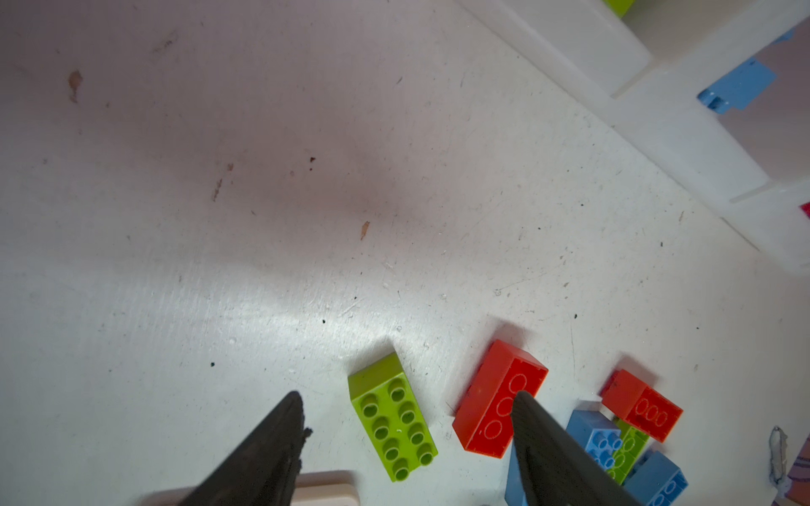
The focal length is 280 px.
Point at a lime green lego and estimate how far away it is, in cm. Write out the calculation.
Location: (384, 401)
Edges: (368, 367), (418, 467)
Size in the image = √((418 - 368)² + (467 - 367)²) = 112 px
Real size ≈ 6.6 cm
Depth = focal length · real size / size in the image = 280 · 6.6 / 112 = 16.5 cm
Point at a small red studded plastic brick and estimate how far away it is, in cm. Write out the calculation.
Location: (631, 399)
Edges: (628, 423), (651, 388)
Size in the image = √((651 - 628)² + (423 - 388)²) = 42 px
Real size ≈ 3.1 cm
Depth = focal length · real size / size in the image = 280 · 3.1 / 42 = 20.7 cm
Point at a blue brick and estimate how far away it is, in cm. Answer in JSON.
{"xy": [597, 434], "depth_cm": 21.8}
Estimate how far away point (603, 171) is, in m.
0.189
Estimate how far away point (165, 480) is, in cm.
14.9
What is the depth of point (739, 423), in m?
0.319
